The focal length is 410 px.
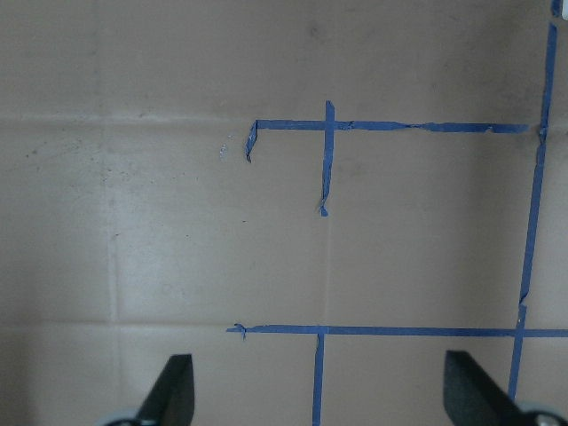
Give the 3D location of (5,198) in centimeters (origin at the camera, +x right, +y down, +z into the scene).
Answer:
(-32.1, -1.7, 47.1)

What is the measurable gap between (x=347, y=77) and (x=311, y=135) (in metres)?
0.07

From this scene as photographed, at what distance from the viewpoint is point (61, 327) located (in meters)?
0.50

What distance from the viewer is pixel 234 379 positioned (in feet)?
1.67

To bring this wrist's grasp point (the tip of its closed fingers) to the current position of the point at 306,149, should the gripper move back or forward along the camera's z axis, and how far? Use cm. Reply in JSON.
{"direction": "forward", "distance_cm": 30.3}

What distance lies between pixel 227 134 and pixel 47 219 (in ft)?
0.76

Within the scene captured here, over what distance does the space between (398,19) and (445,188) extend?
0.19 meters

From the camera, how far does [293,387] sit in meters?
0.51

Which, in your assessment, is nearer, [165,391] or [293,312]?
[165,391]

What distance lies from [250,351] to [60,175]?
302mm

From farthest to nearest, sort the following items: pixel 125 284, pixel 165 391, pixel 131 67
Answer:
pixel 125 284
pixel 131 67
pixel 165 391

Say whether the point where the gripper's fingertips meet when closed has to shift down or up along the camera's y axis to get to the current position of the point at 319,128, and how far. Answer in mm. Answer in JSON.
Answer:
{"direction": "up", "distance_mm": 152}

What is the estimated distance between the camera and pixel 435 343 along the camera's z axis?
1.642 ft

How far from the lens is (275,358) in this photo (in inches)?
19.84

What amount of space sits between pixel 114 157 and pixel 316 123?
0.23 meters

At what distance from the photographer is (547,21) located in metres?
0.44

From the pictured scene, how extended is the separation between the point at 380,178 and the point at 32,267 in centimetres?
41.9

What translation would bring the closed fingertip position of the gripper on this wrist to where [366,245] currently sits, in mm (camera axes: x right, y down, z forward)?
(82, -20, 321)

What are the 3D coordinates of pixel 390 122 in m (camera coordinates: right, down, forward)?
(0.116, -0.101, 0.459)

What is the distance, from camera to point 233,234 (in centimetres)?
47.9

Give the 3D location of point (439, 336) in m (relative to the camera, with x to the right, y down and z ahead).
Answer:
(0.186, 0.150, 0.499)

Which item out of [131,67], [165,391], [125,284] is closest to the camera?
[165,391]

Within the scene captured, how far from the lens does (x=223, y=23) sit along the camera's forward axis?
1.449ft

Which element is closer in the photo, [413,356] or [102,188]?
[102,188]

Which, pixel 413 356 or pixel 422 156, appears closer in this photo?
pixel 422 156

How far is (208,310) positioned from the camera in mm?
494

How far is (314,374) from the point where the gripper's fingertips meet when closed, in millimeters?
376
